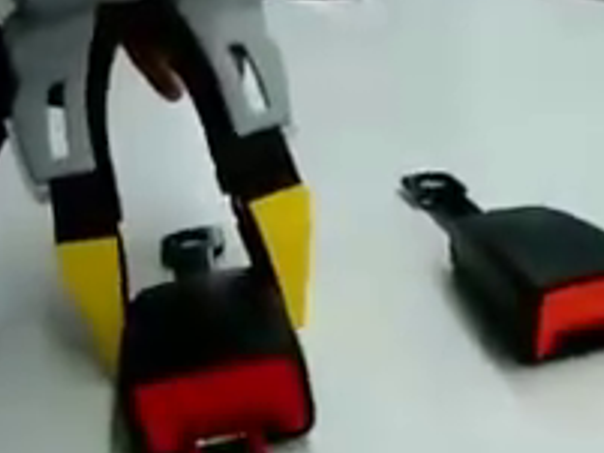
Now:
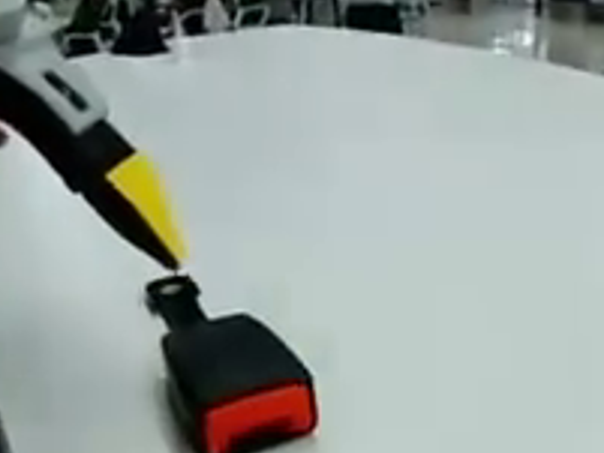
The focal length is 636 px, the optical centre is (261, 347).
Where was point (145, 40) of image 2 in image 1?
out of view
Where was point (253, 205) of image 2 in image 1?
[492, 122]
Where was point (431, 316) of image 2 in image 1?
out of view
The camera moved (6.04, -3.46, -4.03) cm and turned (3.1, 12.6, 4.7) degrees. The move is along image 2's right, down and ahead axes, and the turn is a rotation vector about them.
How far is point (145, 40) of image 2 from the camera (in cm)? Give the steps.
Same point in image 1: out of view, so can't triangulate
Depth by eye: about 133.1 cm
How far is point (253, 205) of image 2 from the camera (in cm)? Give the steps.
Same point in image 1: (492, 122)
Lens distortion: too large to triangulate
Depth by eye: about 46.7 cm
